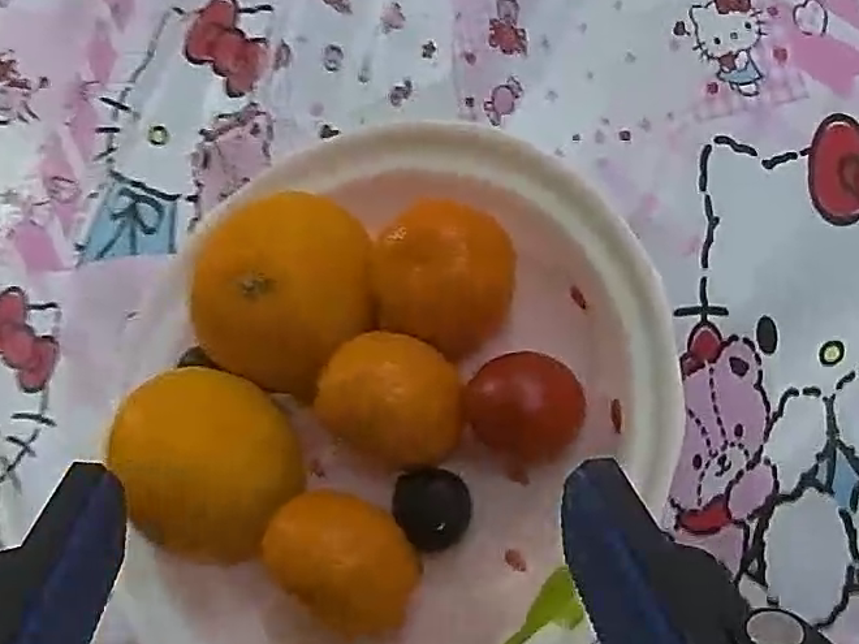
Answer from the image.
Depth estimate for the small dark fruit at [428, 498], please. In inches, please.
About 8in.
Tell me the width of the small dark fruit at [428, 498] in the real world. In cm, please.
About 2cm.
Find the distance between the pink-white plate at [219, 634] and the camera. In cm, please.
About 24cm.
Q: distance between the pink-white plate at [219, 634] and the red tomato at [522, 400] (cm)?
About 12cm.
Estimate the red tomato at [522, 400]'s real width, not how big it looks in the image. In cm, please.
About 3cm.
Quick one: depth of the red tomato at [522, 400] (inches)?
About 8in.
